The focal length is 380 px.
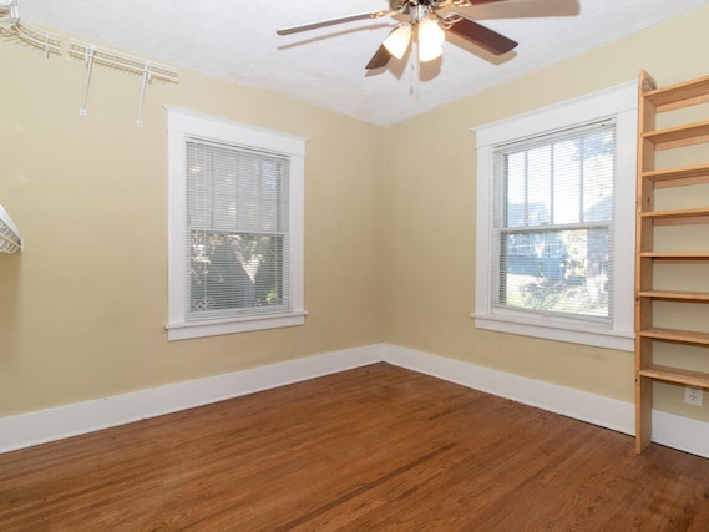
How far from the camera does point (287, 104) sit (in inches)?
140

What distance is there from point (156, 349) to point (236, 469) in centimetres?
122

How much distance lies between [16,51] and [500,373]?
162 inches

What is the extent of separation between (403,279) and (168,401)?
8.10ft

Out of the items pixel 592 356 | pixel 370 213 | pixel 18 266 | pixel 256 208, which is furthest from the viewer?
pixel 370 213

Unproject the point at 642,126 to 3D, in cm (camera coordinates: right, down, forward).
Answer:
(173, -84, 233)

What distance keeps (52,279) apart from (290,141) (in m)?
2.16

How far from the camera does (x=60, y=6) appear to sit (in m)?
2.26

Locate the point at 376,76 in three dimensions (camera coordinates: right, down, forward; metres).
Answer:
(0.18, -1.56, 3.16)

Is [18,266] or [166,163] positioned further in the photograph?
[166,163]

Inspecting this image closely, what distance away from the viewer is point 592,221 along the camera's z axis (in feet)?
9.23

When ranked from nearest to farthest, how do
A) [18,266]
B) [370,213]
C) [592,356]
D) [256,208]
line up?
[18,266]
[592,356]
[256,208]
[370,213]

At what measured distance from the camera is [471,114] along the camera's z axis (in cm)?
349

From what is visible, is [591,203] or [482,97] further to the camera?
[482,97]

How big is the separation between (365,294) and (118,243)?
2400 millimetres

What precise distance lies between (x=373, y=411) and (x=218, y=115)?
2676 mm

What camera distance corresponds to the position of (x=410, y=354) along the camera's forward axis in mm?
4056

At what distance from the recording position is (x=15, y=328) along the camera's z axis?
2362 mm

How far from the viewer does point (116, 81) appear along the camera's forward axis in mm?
2678

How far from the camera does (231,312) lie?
10.8ft

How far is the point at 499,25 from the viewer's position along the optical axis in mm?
2485

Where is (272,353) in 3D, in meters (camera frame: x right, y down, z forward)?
(-0.75, 0.80, 3.50)
